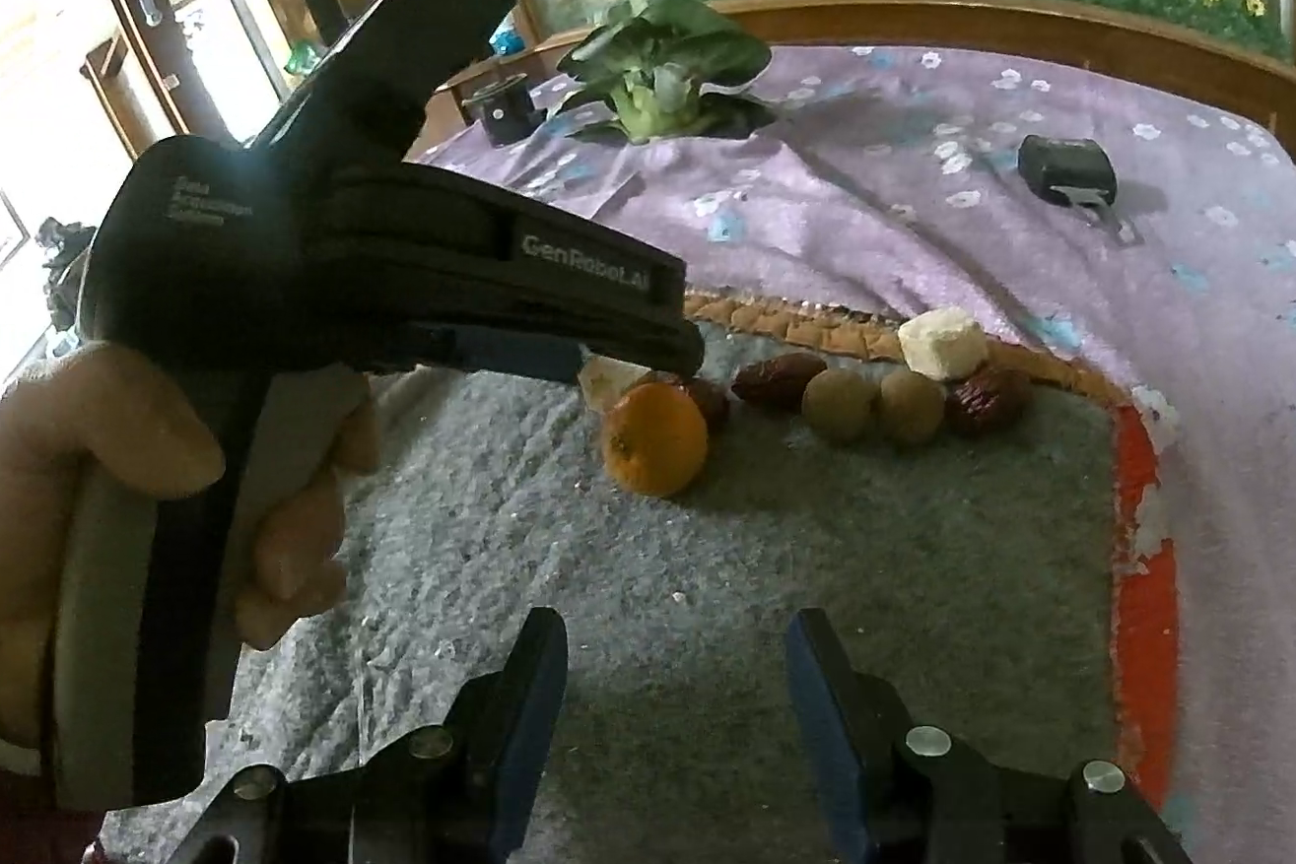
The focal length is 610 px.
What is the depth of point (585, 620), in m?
0.17
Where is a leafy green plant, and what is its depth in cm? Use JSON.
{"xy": [658, 50], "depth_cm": 34.1}
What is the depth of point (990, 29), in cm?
80.0
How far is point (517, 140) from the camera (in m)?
0.54
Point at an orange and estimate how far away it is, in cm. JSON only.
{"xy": [652, 432], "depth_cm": 17.4}
